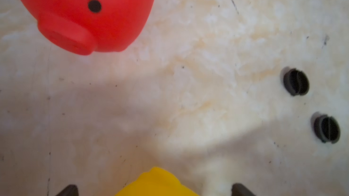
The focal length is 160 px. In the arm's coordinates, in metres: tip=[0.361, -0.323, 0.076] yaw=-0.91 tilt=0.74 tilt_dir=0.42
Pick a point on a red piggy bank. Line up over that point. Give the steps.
Red piggy bank: pixel (82, 2)
Going straight down, the gripper lands at: (139, 174)
Offset right in the image ≈ -0.046 m
Offset up in the image ≈ 0.103 m
Image right, in the arm's axes = (cos(yaw), sin(yaw)) = (cos(-0.91), sin(-0.91)) = (0.614, -0.790)
Image up, in the arm's axes = (-sin(yaw), cos(yaw)) = (0.790, 0.614)
Move = offset right * image right + offset up * image up = -0.046 * (0.614, -0.790) + 0.103 * (0.790, 0.614) = (0.053, 0.100) m
Target = tip + move = (0.361, -0.323) + (0.053, 0.100) = (0.414, -0.223) m
Distance to move = sqrt(0.053^2 + 0.100^2) = 0.113 m
Already lined up (within 0.02 m)? 0.113 >= 0.02, so no
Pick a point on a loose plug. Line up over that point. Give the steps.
Loose plug: pixel (296, 82)
Going straight down, the gripper lands at: (139, 174)
Offset right in the image ≈ 0.205 m
Offset up in the image ≈ 0.101 m
Image right, in the arm's axes = (cos(yaw), sin(yaw)) = (cos(-0.91), sin(-0.91)) = (0.614, -0.790)
Image up, in the arm's axes = (-sin(yaw), cos(yaw)) = (0.790, 0.614)
Move = offset right * image right + offset up * image up = 0.205 * (0.614, -0.790) + 0.101 * (0.790, 0.614) = (0.206, -0.100) m
Target = tip + move = (0.361, -0.323) + (0.206, -0.100) = (0.567, -0.423) m
Distance to move = sqrt(0.206^2 + (-0.100)^2) = 0.229 m
Already lined up (within 0.02 m)? 0.229 >= 0.02, so no
